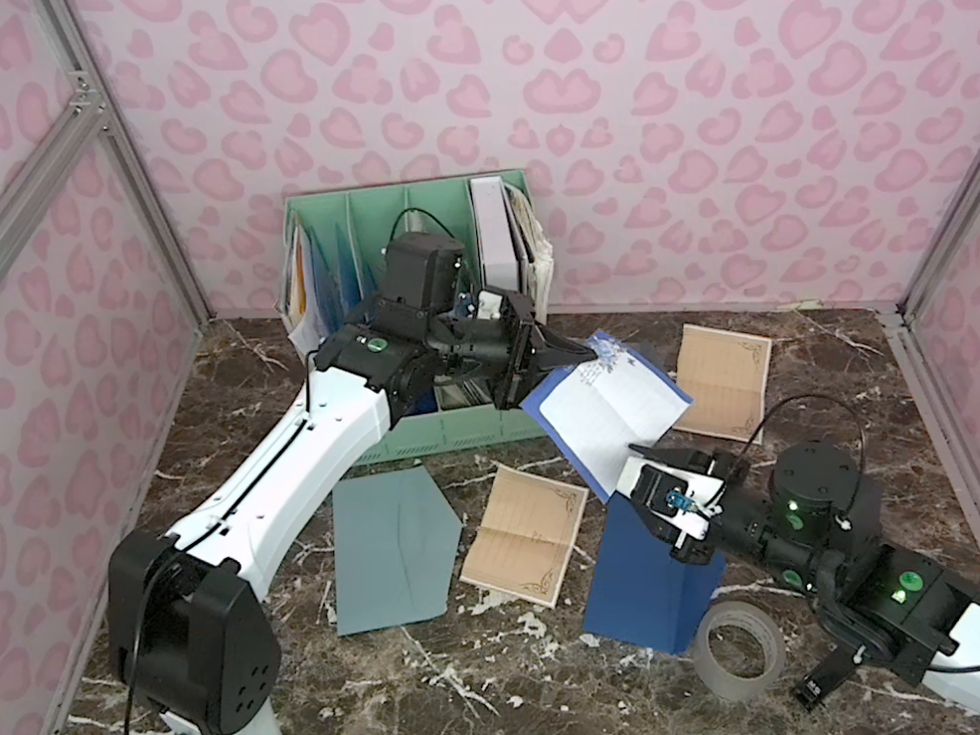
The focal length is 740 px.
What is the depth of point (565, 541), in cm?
96.8
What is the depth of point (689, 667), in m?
0.866
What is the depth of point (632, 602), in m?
0.915
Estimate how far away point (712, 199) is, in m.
1.120
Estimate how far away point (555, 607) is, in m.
0.904
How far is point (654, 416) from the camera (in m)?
0.744
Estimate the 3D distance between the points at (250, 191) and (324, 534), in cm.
51.3
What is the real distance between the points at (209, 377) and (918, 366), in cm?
112.1
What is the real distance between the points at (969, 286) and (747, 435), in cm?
41.9
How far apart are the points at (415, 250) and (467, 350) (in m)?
0.107
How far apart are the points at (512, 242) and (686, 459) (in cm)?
42.5
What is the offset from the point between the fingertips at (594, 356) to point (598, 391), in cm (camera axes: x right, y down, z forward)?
0.2, 3.4, -1.7
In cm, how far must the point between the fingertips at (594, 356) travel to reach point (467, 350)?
14.1
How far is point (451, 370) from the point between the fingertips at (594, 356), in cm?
15.2
